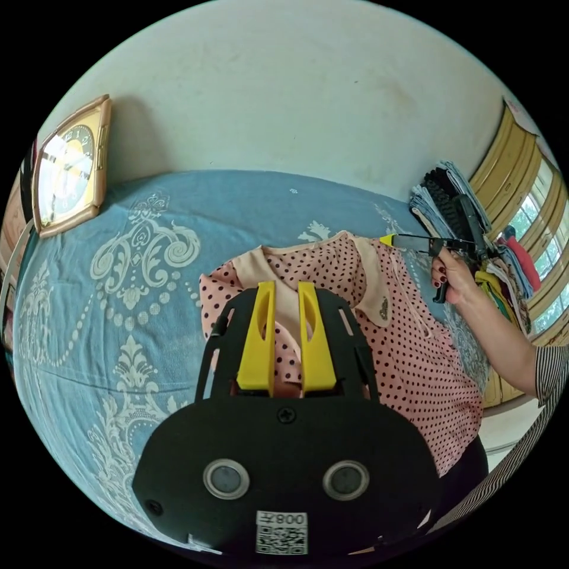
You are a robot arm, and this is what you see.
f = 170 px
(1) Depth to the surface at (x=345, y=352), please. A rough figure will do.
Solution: About 7 centimetres.
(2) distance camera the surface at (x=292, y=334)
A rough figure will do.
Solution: About 20 centimetres.
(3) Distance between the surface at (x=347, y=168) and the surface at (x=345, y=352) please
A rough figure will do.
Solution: About 67 centimetres.
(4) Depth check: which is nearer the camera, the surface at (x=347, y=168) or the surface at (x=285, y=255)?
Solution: The surface at (x=285, y=255).
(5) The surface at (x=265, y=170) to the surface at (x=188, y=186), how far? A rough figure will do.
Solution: About 23 centimetres.
